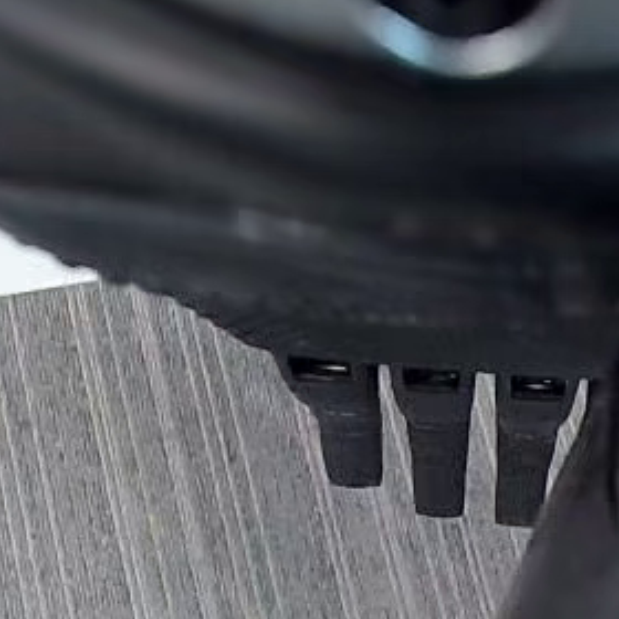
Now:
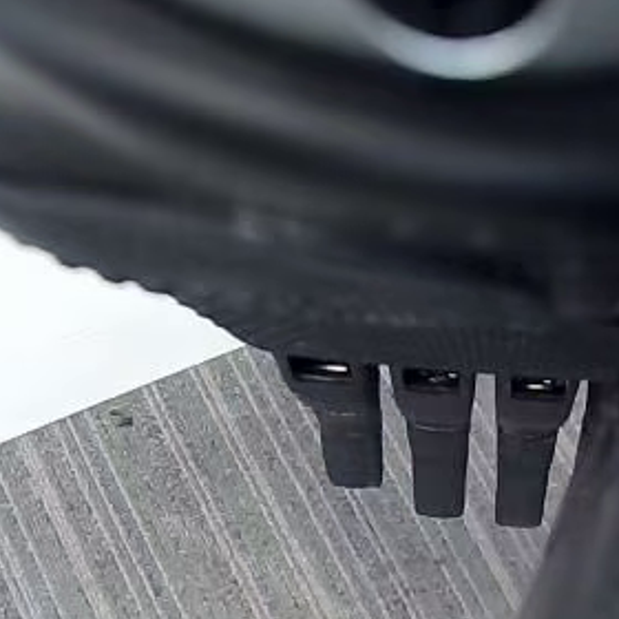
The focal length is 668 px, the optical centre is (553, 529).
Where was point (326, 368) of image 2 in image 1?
on the gripper
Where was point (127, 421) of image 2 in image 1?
hidden
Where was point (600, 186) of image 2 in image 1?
on the gripper
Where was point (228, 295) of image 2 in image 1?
on the gripper
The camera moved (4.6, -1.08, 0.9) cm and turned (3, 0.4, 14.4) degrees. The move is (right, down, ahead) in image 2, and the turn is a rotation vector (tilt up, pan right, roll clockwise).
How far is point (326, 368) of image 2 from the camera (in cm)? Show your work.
In image 1: it moves with the camera, so can't triangulate
Estimated depth ≈ 10.9 cm
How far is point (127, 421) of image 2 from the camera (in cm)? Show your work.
In image 1: hidden, so can't triangulate
Estimated depth ≈ 54.8 cm
